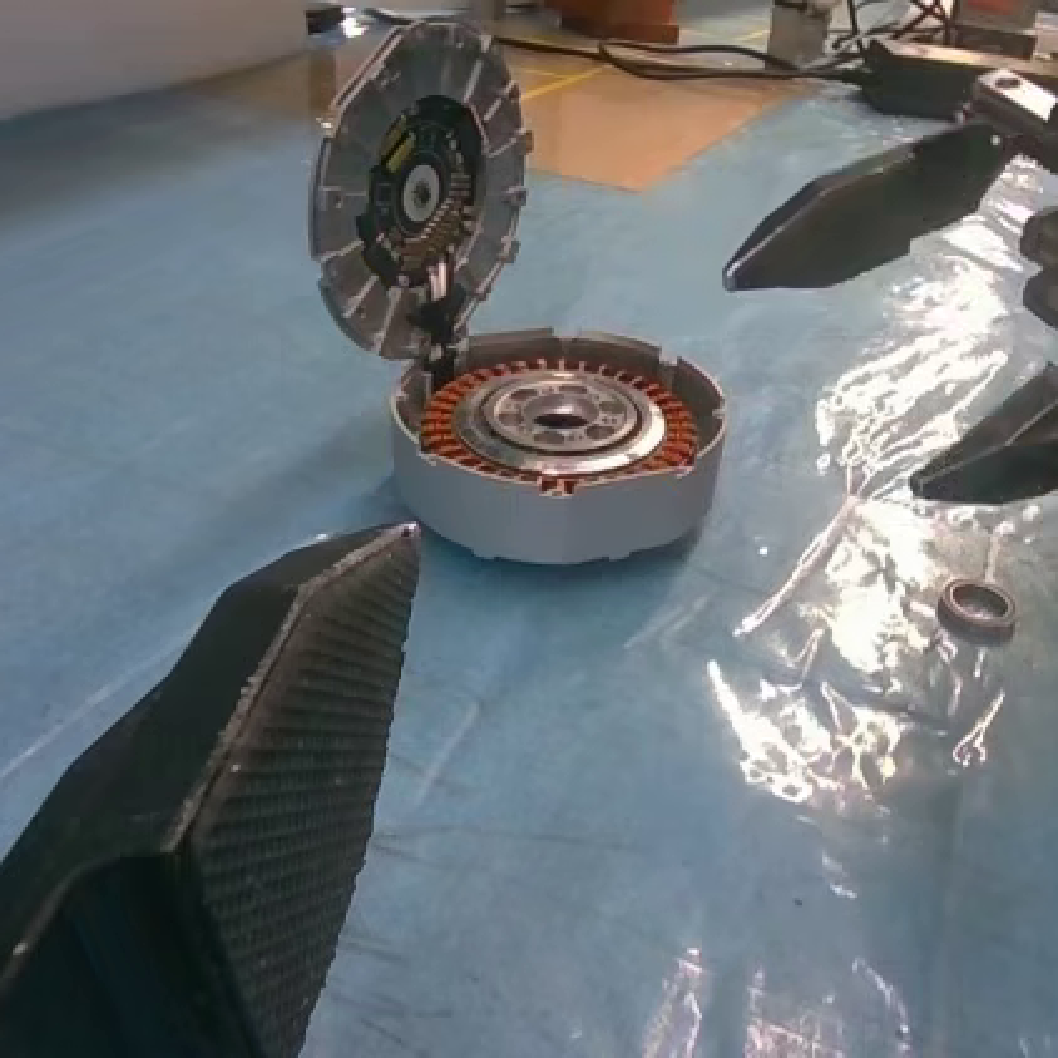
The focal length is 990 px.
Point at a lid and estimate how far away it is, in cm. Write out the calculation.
Location: (427, 144)
Edges: (389, 357), (447, 24)
Size in the image = √((447 − 389)² + (357 − 24)²) = 338 px
Actual size ≈ 9.0 cm
Distance = focal length × actual size / size in the image = 990 × 9.0 / 338 = 26.4 cm
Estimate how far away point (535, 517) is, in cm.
24.3
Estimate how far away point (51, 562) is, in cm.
24.3
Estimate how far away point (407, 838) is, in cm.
18.6
